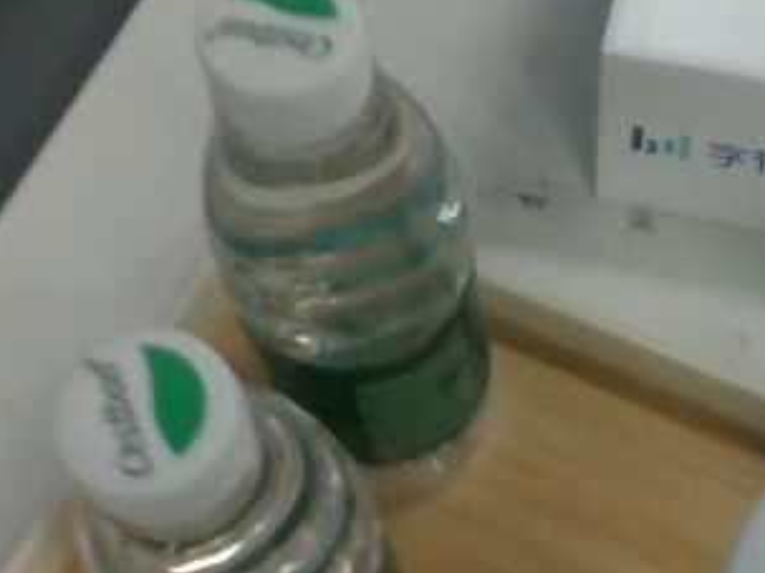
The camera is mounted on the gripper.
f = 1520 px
In this photo, the way the white cap at x=160, y=450 must go, left or right, to reach the green-and-white cap at x=284, y=51 is right.
The way the green-and-white cap at x=284, y=51 must go, vertically in the frame, to land at the white cap at x=160, y=450 is down.
